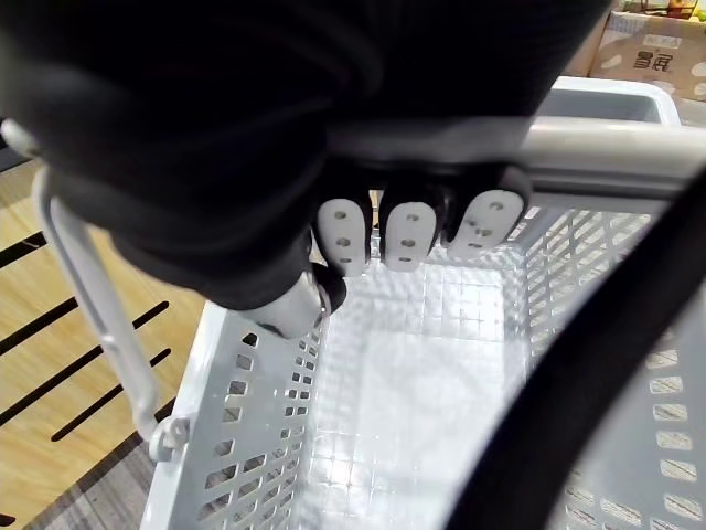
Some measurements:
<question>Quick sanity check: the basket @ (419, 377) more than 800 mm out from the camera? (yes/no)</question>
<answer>No.</answer>
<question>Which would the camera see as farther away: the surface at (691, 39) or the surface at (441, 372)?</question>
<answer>surface at (691, 39)</answer>
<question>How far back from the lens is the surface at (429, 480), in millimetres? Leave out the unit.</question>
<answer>298</answer>
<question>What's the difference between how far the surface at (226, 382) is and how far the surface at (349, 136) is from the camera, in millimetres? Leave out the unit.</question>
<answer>99</answer>
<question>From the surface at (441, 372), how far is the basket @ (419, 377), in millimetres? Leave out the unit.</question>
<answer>22</answer>
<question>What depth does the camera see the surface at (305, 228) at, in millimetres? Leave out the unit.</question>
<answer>76</answer>
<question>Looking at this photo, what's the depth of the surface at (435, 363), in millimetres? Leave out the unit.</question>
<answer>334</answer>
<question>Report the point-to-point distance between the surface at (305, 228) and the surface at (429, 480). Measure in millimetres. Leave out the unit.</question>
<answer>306</answer>
